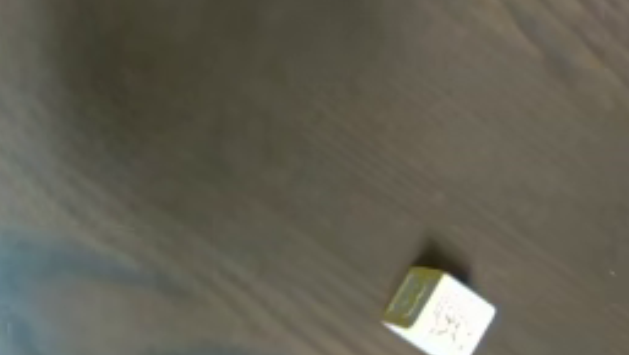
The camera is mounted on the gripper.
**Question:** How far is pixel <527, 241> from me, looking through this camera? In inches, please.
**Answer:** 16.2 inches or so.

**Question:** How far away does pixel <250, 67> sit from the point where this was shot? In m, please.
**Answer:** 0.359 metres from the camera.

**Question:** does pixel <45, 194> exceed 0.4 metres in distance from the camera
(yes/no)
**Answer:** no

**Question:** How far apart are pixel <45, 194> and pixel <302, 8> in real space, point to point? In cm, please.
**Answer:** That's roughly 14.3 centimetres.

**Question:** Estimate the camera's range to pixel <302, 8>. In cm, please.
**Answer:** About 36.9 centimetres from the camera.

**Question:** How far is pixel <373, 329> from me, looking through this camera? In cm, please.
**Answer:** Maybe 37.9 centimetres.

